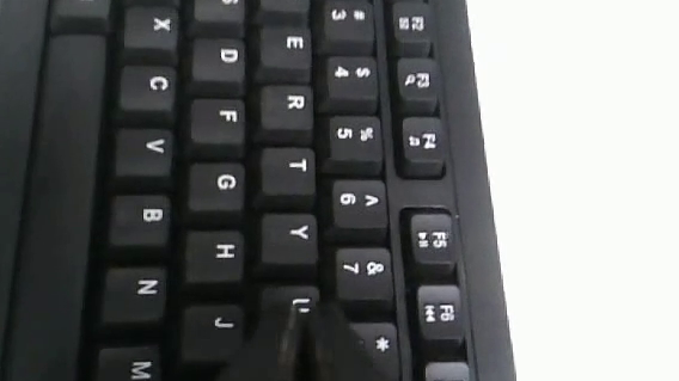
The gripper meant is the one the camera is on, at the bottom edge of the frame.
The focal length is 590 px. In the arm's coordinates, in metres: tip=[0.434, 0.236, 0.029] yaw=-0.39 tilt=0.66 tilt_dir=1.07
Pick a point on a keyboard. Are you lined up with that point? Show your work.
Keyboard: at (218, 135)
Where the gripper would land, going straight down: (291, 377)
Offset right in the image ≈ -0.021 m
Offset up in the image ≈ 0.063 m
Image right, in the arm's axes = (cos(yaw), sin(yaw)) = (cos(-0.39), sin(-0.39)) = (0.925, -0.380)
Image up, in the arm's axes = (-sin(yaw), cos(yaw)) = (0.380, 0.925)
Move = offset right * image right + offset up * image up = -0.021 * (0.925, -0.380) + 0.063 * (0.380, 0.925) = (0.005, 0.066) m
Target = tip + move = (0.434, 0.236) + (0.005, 0.066) = (0.439, 0.302) m
Distance to move = sqrt(0.005^2 + 0.066^2) = 0.066 m
Lined up (within 0.02 m)? 0.066 >= 0.02, so no
